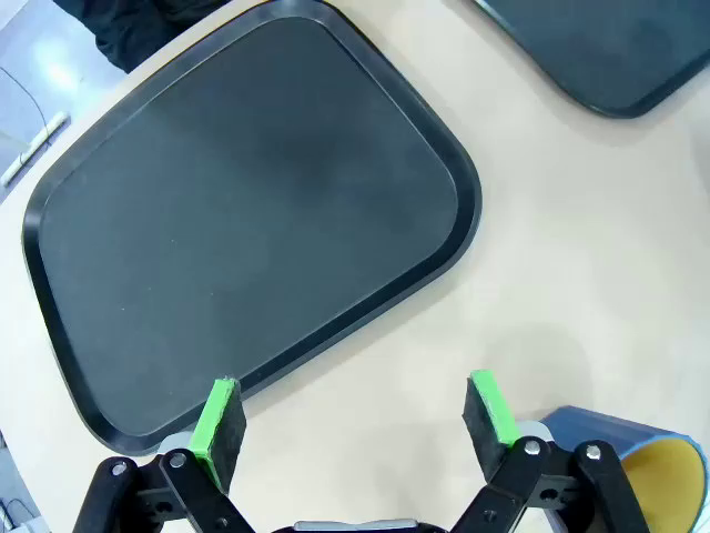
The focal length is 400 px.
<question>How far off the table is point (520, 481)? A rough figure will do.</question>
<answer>approx. 167 mm</answer>
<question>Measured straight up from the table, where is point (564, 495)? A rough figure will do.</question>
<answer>approx. 157 mm</answer>
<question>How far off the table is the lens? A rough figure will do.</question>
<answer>approx. 254 mm</answer>
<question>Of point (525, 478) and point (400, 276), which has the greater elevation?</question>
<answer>point (525, 478)</answer>
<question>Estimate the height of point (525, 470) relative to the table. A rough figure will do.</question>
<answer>approx. 164 mm</answer>
